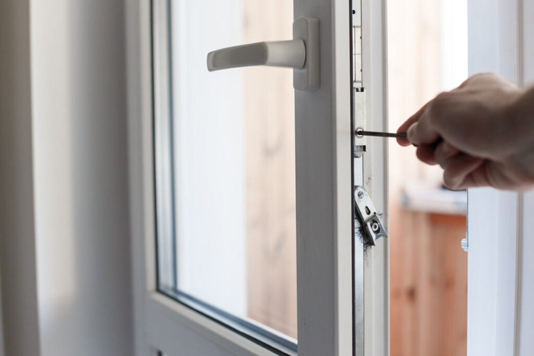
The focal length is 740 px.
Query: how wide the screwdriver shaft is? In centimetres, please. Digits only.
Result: 0.4
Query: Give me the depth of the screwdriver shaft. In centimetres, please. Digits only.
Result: 67.2
